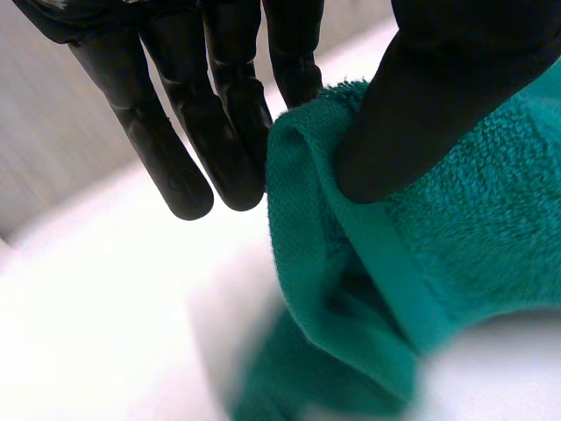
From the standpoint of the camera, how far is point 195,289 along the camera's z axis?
0.288m

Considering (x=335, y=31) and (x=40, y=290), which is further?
(x=335, y=31)

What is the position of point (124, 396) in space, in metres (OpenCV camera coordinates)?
(-0.105, 0.123, 0.228)

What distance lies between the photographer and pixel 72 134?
570mm

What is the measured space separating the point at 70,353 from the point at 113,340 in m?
0.044

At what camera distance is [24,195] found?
0.577m

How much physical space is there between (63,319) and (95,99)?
15.13 inches

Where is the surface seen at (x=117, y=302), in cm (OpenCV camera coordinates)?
(-15.2, 8.2, 31.7)

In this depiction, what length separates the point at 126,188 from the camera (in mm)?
546

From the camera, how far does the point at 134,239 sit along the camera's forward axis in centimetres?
40.0

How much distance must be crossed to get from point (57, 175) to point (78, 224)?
0.145 m

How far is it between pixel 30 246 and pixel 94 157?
178mm

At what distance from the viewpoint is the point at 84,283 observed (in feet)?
1.204

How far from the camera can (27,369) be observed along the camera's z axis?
29.5 centimetres

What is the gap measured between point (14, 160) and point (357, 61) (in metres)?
0.609

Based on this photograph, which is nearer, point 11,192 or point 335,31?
point 11,192

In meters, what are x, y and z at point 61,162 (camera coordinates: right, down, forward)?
(-0.374, -0.086, 0.581)

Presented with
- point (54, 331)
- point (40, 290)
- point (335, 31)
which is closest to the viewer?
point (54, 331)

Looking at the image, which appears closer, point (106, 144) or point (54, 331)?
point (54, 331)

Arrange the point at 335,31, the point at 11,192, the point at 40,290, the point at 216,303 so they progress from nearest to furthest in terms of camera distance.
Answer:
the point at 216,303
the point at 40,290
the point at 11,192
the point at 335,31

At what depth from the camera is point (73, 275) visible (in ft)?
1.280

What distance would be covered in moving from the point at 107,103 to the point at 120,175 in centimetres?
12.4

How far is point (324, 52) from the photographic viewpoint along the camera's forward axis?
2.276ft
